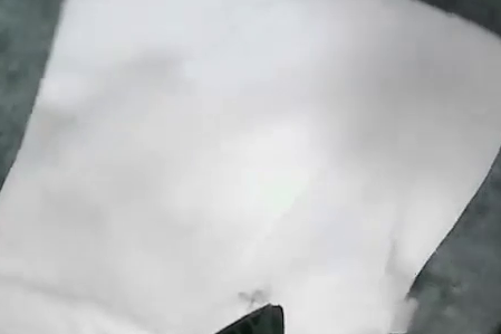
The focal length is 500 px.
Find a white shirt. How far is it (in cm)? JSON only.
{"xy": [254, 161], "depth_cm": 19.1}
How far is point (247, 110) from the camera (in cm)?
18.5
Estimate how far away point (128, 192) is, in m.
0.197
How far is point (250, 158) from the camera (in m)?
0.190
